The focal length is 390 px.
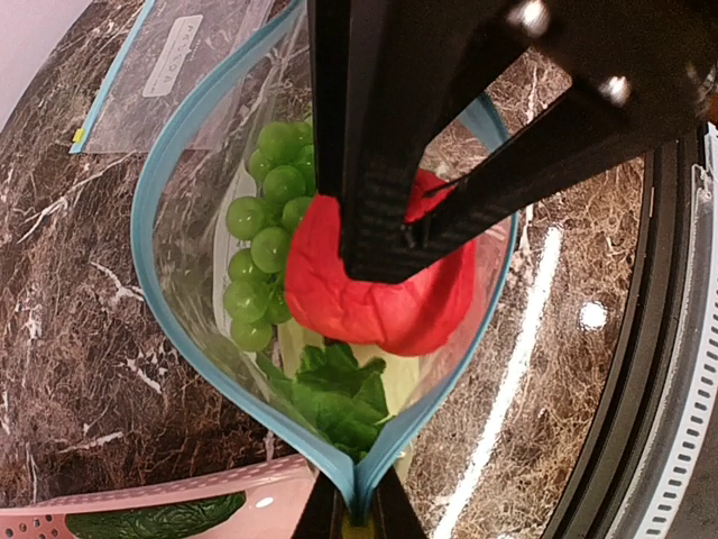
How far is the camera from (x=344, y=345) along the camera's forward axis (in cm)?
12.7

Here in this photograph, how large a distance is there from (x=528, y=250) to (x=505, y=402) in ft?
0.347

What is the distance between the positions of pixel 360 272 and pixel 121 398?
267mm

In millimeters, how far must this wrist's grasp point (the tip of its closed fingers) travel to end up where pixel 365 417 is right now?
26

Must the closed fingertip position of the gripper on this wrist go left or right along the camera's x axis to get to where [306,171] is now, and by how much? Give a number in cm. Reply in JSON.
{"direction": "left", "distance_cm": 2.1}

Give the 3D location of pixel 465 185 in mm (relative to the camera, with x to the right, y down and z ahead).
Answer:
(23, -17, 73)

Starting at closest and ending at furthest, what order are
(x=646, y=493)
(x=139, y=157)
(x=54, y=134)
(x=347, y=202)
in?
(x=347, y=202), (x=646, y=493), (x=139, y=157), (x=54, y=134)

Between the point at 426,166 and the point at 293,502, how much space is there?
0.834 ft

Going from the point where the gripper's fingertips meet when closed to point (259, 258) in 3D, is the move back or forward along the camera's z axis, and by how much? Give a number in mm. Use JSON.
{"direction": "forward", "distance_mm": 58}

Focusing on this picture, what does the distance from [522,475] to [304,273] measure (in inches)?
8.60

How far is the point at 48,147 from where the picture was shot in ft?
1.031

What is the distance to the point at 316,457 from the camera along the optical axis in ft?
0.259

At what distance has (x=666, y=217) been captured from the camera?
24.5cm

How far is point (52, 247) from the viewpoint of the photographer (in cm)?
28.7

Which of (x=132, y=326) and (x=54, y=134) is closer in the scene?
(x=132, y=326)

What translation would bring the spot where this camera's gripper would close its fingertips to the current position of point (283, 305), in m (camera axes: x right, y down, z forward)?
(-0.029, -0.040, 0.063)

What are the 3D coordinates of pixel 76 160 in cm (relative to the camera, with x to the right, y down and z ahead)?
(-27.0, -11.0, 30.4)

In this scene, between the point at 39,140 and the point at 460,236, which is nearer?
the point at 460,236

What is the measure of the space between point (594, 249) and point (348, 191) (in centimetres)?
25.6

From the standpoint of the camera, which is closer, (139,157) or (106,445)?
(106,445)

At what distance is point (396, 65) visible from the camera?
0.042 metres

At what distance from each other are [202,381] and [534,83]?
14.08 inches

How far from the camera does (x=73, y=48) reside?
1.144ft

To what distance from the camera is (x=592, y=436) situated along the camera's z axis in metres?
0.219

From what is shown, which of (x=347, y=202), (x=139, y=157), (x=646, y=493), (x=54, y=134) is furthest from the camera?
(x=54, y=134)

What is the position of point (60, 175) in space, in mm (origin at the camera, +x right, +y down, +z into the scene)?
(-291, -96, 303)

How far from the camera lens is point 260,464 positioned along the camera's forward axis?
205mm
